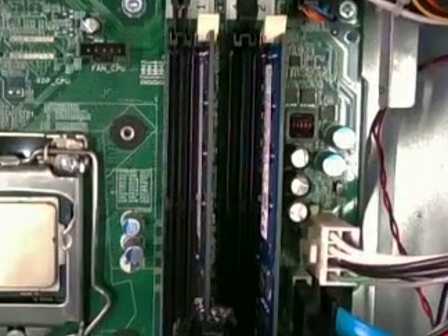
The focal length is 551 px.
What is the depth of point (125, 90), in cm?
18.8
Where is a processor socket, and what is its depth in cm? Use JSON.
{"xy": [17, 239], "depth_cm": 18.5}
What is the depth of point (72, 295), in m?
0.19
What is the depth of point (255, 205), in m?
0.18
